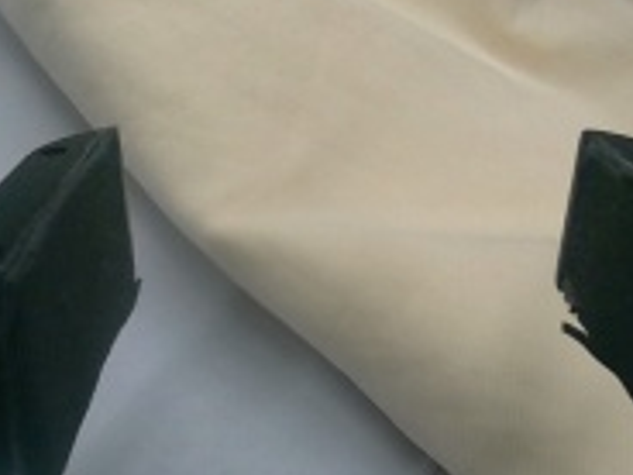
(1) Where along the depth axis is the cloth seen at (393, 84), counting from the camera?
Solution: 0.172 m
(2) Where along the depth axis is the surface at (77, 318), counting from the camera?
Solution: 0.091 m
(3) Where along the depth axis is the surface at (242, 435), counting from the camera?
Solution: 0.150 m
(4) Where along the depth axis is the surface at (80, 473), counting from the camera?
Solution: 0.137 m
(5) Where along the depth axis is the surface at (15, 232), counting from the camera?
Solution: 0.080 m
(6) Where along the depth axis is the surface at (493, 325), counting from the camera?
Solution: 0.136 m
